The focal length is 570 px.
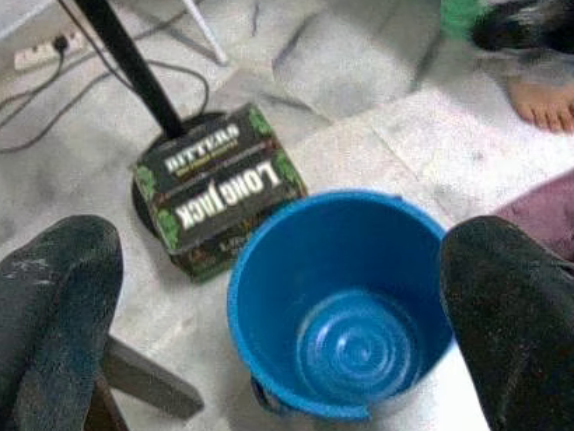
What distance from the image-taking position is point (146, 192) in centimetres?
86.1

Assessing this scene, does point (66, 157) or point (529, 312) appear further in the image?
point (66, 157)

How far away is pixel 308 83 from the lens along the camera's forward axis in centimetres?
109.8

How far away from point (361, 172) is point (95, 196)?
497 millimetres

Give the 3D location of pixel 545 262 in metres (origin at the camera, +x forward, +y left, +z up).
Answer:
(0.081, -0.036, -0.007)

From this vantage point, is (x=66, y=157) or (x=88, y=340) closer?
(x=88, y=340)

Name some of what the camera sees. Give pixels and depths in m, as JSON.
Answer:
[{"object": "bucket", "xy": [343, 301], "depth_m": 0.869}]

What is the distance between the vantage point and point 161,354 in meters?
0.89

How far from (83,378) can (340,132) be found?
97.0cm

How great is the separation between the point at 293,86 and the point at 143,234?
1.319ft

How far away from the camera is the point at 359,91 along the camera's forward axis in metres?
1.07

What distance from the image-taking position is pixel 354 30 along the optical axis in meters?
1.15

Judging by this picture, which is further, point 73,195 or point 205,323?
point 73,195

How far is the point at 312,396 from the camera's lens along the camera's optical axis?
0.78 metres

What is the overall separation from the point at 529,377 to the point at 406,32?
112.6 cm

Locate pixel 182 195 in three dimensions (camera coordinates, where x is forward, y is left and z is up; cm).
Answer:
(85.3, 15.9, 3.0)

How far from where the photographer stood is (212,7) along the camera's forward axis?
1.26 m

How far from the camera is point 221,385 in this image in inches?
33.61
